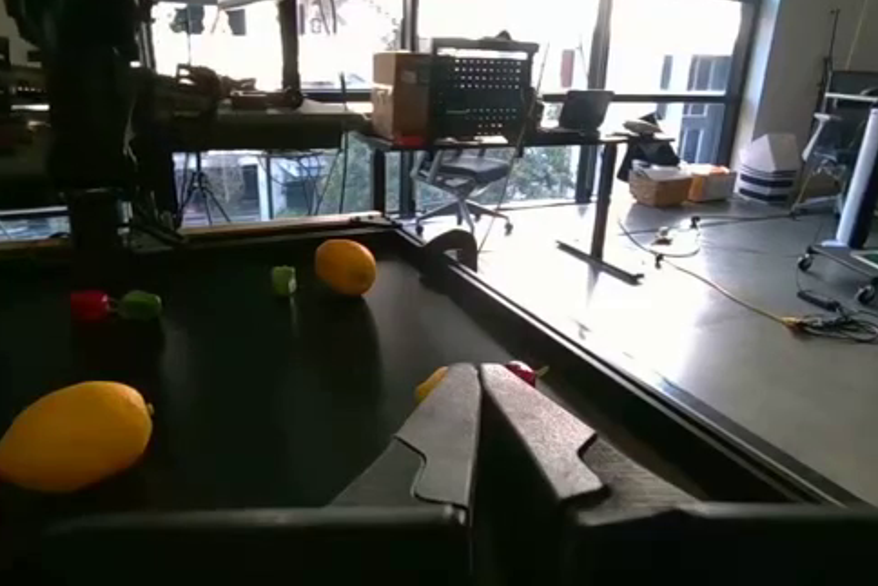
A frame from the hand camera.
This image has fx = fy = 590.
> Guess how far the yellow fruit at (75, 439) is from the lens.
The depth of the yellow fruit at (75, 439) is 0.314 metres.
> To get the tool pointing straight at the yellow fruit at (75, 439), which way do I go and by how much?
Relative to where the gripper currently aims, the yellow fruit at (75, 439) lies 0.202 metres left and 0.131 metres down.
